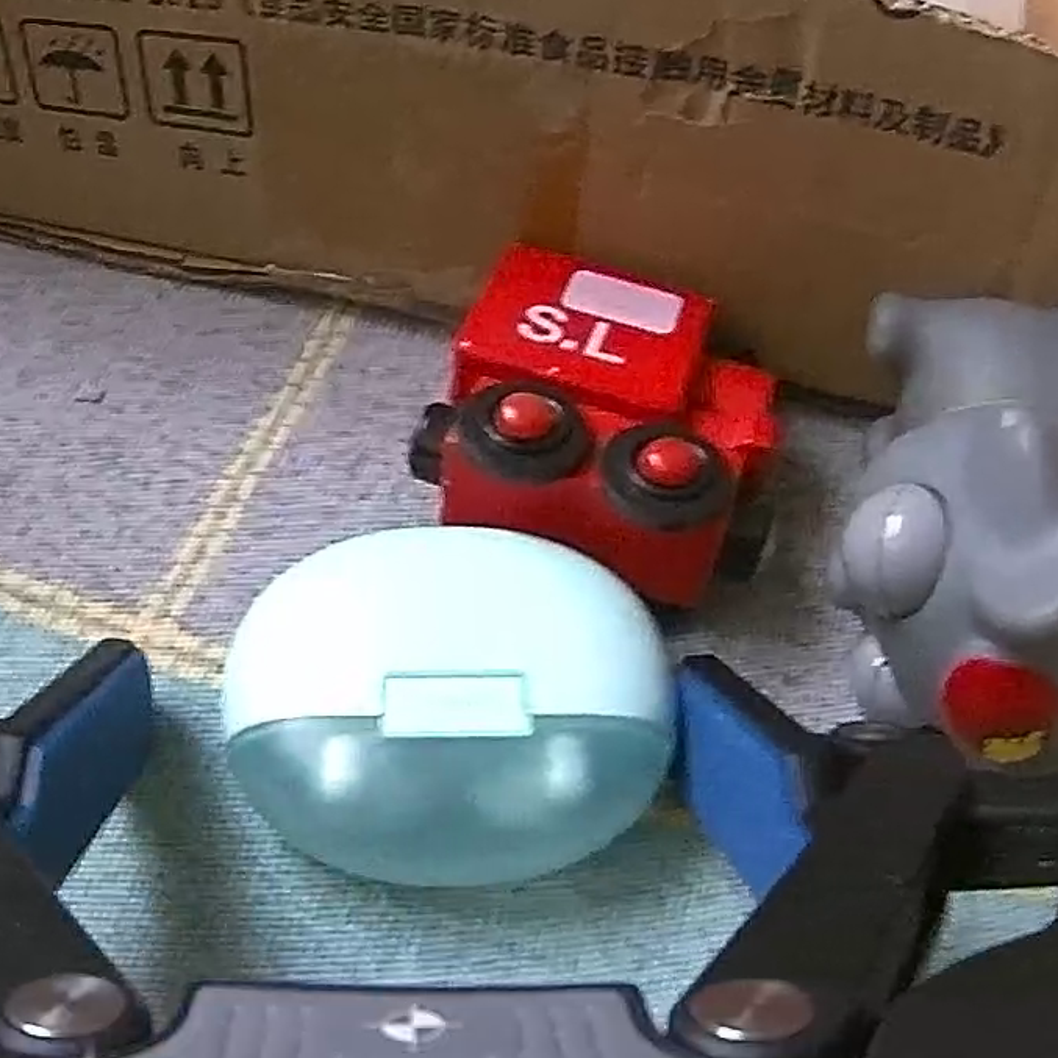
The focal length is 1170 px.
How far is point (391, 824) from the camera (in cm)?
12.0
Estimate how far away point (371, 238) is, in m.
0.20
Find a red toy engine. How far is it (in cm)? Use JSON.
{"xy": [586, 424], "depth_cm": 16.1}
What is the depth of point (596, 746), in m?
0.12
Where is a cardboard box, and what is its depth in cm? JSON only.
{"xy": [230, 86], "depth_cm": 18.6}
